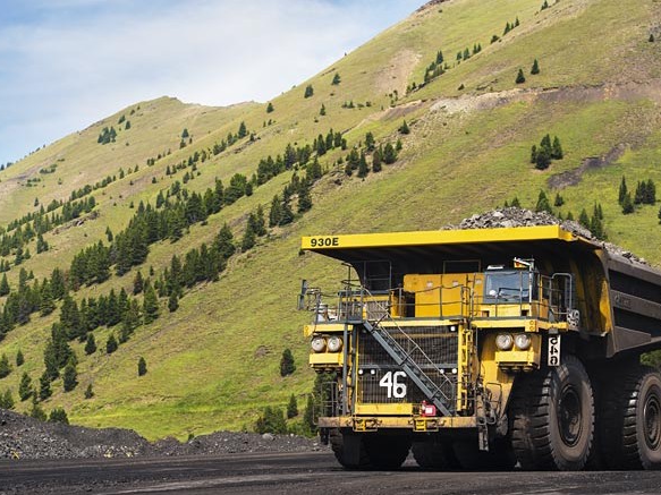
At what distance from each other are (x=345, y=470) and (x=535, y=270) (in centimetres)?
555

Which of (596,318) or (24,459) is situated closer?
(596,318)

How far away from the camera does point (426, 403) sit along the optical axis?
22631 mm

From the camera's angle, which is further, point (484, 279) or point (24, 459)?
point (24, 459)

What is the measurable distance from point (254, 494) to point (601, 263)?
31.6 feet

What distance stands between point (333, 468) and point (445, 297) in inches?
186

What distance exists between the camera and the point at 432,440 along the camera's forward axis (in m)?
23.2

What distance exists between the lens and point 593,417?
23.8 m

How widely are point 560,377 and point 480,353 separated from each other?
1570 mm

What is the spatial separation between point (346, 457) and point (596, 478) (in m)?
5.81

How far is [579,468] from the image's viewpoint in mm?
23195

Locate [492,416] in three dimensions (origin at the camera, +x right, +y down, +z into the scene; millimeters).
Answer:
(2931, 3054, 22036)

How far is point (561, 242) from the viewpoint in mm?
23294

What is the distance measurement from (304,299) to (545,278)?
15.8ft

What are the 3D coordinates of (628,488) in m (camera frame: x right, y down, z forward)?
(4.39, 3.56, 17.93)

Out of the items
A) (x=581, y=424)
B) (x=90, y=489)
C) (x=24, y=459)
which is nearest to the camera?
(x=90, y=489)

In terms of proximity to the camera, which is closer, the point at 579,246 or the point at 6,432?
the point at 579,246

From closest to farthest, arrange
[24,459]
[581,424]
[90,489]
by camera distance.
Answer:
[90,489]
[581,424]
[24,459]

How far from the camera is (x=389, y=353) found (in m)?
23.2

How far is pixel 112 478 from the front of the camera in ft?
78.6

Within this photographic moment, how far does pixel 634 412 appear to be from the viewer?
25079mm

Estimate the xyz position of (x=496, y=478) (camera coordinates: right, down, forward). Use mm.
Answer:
(2738, 3826, 20163)

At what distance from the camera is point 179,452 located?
4869 cm
